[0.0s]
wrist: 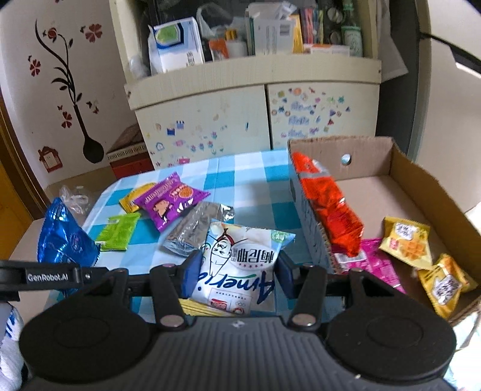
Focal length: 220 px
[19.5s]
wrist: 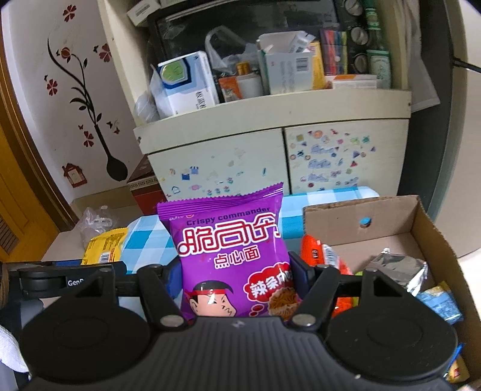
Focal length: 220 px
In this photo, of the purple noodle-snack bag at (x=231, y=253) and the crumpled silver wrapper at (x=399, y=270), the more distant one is the crumpled silver wrapper.
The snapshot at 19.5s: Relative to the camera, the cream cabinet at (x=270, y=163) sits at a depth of 40.4 cm.
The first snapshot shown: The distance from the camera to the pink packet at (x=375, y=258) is 19.4 cm.
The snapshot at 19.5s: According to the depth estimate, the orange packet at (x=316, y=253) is 21.6 cm from the camera.
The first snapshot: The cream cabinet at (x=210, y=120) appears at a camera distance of 41.5 cm.
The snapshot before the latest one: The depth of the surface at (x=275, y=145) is 45.4 cm.
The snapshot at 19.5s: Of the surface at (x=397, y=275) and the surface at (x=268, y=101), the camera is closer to the surface at (x=397, y=275).
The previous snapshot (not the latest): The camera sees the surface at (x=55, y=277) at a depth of 9.1 cm.
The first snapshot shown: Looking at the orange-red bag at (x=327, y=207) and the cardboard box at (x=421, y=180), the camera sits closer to the orange-red bag.
